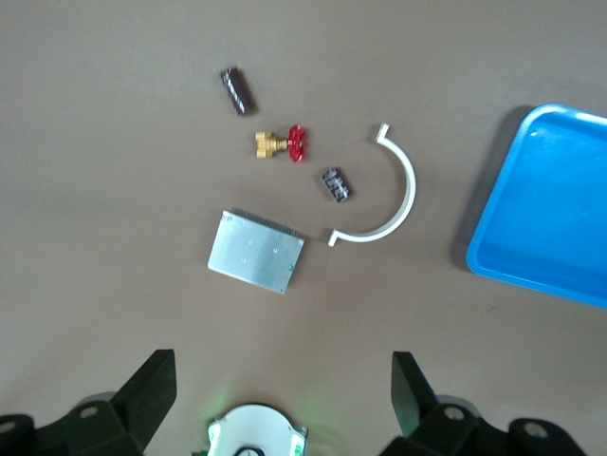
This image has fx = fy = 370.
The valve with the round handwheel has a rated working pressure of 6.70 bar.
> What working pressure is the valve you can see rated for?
6.70 bar
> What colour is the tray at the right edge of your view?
The tray is bright blue.
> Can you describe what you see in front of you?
Several small hardware items are spread out in view, including a brass valve, two dark cylindrical parts, a curved white handle-like piece and a silver metal box. A shallow plastic tray sits at the right edge. Parts of my black gripper show along the bottom, with a pale rounded device between them.
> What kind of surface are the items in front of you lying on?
A plain greyish-beige flat surface
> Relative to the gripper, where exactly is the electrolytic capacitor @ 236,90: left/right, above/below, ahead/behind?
8.8 centimetres left / 22.8 centimetres up / 37.0 centimetres forward.
